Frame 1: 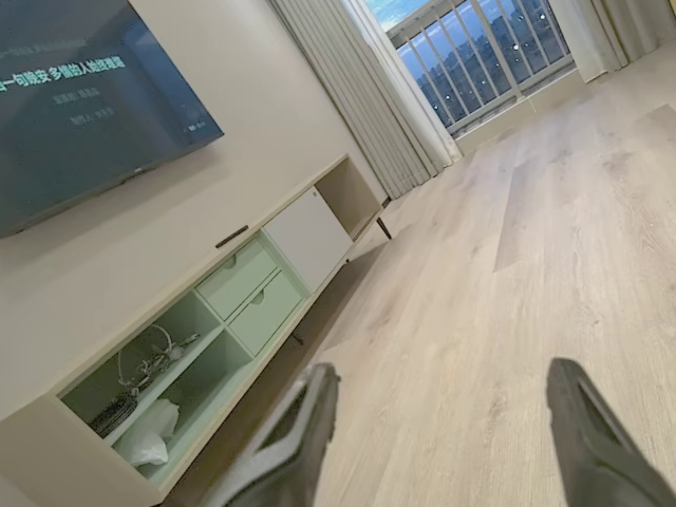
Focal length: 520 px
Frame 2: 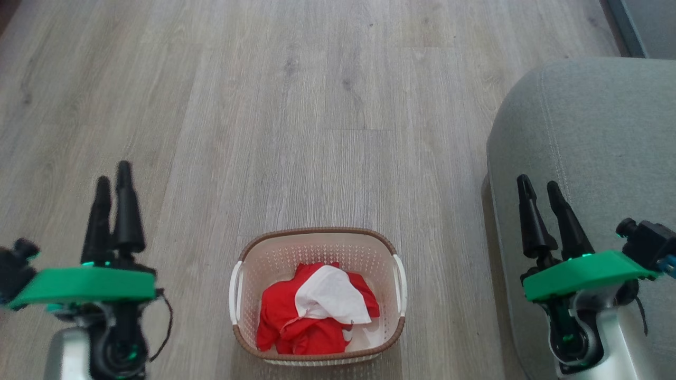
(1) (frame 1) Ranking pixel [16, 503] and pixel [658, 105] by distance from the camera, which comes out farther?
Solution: Pixel [658, 105].
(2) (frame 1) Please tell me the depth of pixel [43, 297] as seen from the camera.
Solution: 1.73 m.
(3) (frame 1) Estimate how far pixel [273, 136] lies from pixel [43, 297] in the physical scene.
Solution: 1.74 m.
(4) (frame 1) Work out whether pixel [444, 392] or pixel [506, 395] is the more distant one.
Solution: Pixel [444, 392].
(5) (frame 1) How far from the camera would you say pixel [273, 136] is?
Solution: 3.19 m.
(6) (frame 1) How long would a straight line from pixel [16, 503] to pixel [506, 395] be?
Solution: 1.26 m.
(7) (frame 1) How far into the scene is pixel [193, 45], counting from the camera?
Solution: 2.97 m.
